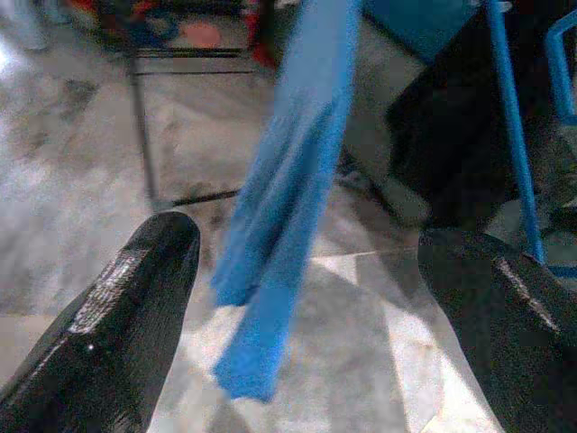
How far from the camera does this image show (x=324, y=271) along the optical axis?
0.98 metres

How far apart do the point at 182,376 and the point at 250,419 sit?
0.521ft

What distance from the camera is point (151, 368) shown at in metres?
0.07

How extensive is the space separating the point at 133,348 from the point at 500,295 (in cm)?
6.8

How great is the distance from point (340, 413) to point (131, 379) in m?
0.82

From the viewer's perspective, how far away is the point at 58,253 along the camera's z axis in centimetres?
82.9

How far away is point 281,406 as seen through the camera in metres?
0.75

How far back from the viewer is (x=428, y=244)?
0.09 metres

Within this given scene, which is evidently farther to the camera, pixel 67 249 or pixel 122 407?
pixel 67 249

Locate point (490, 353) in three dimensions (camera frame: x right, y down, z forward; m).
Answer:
(0.038, 0.026, 0.071)

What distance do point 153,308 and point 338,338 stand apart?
861mm

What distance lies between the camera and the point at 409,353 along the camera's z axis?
2.972ft

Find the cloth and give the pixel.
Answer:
(288,198)

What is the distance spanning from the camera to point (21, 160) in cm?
95.0

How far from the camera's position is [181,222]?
3.59 inches

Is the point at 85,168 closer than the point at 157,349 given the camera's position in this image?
No

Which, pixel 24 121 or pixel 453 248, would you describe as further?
pixel 24 121

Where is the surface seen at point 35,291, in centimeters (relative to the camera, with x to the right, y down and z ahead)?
(-54.5, 15.3, 76.8)
